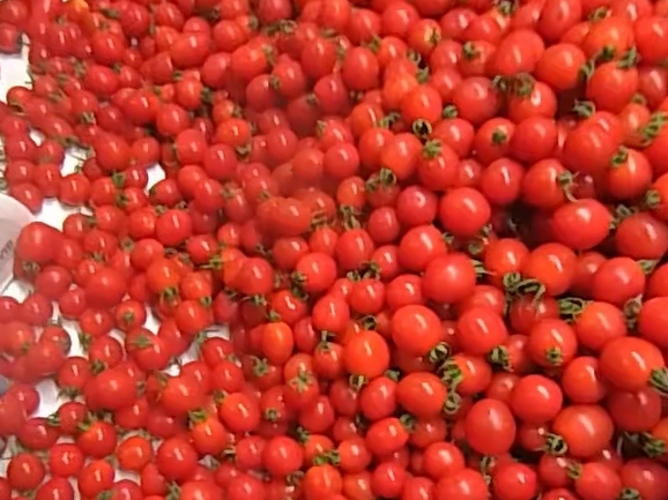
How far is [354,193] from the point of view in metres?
0.46

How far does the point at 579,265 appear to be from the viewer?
40.9cm

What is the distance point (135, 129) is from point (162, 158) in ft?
0.11

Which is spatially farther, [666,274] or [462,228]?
[462,228]

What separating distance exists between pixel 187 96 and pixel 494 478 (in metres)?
0.38

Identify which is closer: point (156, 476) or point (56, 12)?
point (156, 476)

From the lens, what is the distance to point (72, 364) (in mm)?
462

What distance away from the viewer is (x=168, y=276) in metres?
0.49

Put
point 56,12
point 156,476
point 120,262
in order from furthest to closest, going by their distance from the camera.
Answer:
point 56,12 → point 120,262 → point 156,476

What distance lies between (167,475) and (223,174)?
8.92 inches

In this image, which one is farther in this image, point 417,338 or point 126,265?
point 126,265

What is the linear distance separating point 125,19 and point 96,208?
0.608ft

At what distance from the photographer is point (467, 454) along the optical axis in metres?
0.40

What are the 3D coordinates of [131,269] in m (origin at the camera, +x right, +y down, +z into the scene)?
(-0.148, 0.016, 0.502)

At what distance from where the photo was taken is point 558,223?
403 mm

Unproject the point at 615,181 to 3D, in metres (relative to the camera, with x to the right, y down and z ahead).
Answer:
(0.158, -0.036, 0.401)

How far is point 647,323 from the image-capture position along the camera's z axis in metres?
0.37

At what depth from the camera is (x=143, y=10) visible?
62.7 centimetres

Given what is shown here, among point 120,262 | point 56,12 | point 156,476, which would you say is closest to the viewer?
point 156,476

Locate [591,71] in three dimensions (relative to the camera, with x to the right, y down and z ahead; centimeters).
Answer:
(15.0, -10.2, 42.5)

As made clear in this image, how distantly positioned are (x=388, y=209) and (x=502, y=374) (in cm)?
12.6

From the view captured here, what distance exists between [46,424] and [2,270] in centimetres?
13.0

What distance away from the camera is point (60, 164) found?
56.6 cm
